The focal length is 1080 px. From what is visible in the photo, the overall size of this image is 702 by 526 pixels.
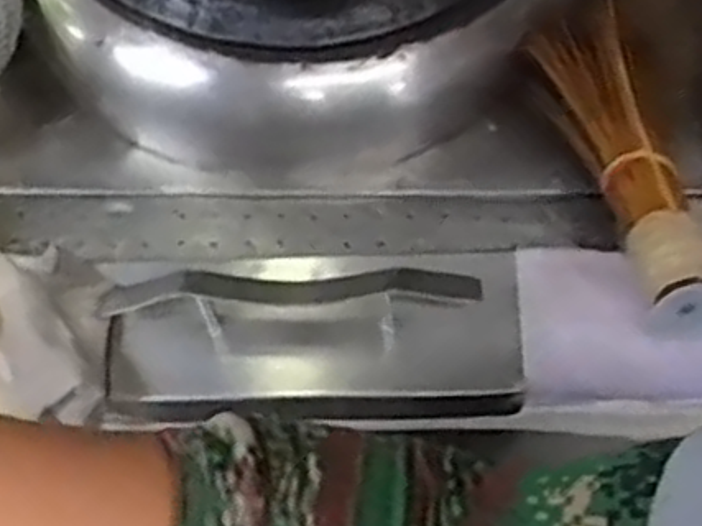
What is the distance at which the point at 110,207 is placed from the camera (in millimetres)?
843

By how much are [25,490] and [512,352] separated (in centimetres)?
44.7

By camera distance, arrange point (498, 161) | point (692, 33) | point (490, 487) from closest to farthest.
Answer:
point (490, 487), point (498, 161), point (692, 33)

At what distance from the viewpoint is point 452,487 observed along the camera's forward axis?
1.133ft

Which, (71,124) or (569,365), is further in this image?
(71,124)

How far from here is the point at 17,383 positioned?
2.238ft

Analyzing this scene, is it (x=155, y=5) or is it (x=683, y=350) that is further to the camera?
(x=155, y=5)

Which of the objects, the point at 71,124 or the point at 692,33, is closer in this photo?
the point at 71,124

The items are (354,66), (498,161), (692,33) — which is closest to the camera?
(354,66)

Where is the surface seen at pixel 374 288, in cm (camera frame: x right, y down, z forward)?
(1.5, 1.6, 70.3)

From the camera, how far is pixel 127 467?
0.322 m

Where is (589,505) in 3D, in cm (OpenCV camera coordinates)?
(6.7, 6.8, 30.8)

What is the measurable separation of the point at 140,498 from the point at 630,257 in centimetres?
48.0

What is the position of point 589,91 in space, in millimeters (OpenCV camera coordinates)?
(173, -125, 789)

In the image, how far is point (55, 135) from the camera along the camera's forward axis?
2.945 ft

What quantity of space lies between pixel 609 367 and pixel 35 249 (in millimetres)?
426

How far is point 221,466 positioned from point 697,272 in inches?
16.27

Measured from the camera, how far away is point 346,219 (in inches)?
32.91

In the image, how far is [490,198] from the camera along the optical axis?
86.9cm

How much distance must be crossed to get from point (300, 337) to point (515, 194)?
0.800 feet

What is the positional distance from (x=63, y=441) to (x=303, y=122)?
0.566 meters

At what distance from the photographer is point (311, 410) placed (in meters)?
0.718

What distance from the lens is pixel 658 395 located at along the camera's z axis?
695 mm
